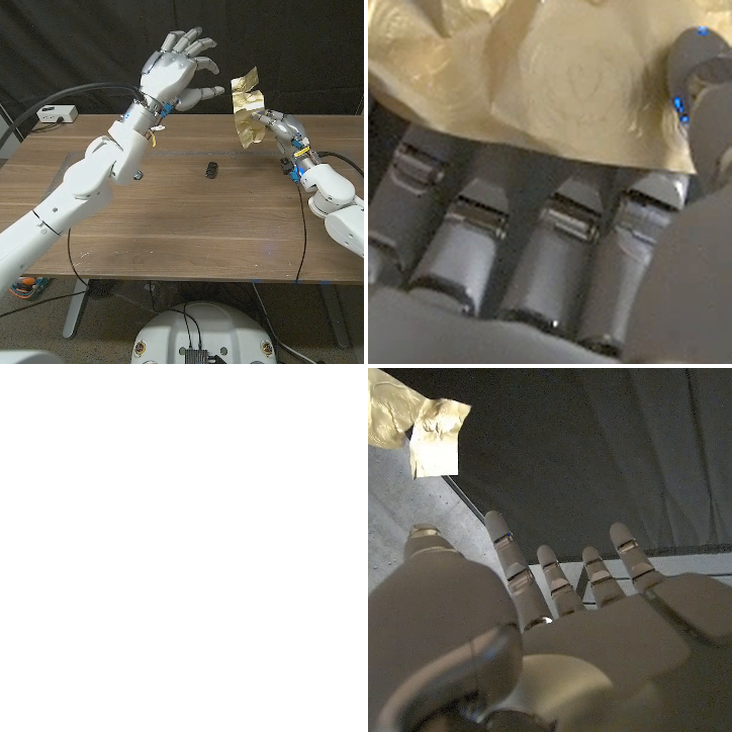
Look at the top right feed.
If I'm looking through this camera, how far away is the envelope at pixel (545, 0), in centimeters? 12.9 centimeters
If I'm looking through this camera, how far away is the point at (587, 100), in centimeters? 12.6 centimeters
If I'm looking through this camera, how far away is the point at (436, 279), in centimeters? 11.3 centimeters
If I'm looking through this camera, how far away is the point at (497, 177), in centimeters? 13.0 centimeters
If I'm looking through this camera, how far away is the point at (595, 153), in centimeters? 12.6 centimeters
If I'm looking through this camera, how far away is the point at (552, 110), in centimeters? 12.4 centimeters
